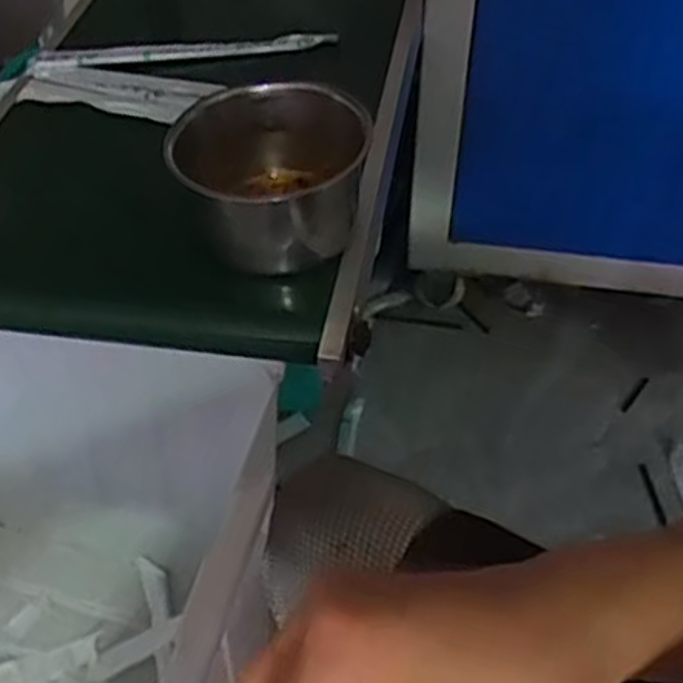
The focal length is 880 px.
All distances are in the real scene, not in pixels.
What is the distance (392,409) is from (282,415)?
0.138 metres

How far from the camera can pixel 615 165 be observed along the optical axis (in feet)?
3.711

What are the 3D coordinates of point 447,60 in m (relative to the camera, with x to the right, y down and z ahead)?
(0.116, -0.307, 0.954)

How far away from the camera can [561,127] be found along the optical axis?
1.076 metres

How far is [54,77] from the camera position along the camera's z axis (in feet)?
2.448

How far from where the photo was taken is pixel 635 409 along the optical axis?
1.084 m

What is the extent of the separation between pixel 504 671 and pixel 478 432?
844 millimetres

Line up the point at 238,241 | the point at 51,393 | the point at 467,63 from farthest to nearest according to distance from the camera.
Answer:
the point at 467,63
the point at 51,393
the point at 238,241

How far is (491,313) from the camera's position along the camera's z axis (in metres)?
1.178

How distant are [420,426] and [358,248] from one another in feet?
1.633

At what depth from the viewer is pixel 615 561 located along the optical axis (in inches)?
10.73

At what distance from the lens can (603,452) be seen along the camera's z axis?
105.7cm

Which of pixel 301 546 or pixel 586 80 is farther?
pixel 586 80

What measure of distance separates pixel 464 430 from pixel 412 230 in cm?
25.0

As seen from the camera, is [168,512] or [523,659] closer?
[523,659]

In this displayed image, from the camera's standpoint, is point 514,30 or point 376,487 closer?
point 376,487

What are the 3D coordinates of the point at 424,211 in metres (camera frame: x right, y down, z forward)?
(0.101, -0.158, 1.073)

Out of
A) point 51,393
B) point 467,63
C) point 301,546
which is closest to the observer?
point 301,546

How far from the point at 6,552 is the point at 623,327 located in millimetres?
802

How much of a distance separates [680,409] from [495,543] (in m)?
0.639

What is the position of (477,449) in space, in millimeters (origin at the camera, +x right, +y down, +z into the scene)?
(160, 127, 1074)

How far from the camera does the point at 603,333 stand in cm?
116.5

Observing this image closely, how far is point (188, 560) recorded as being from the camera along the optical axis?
91.4 cm
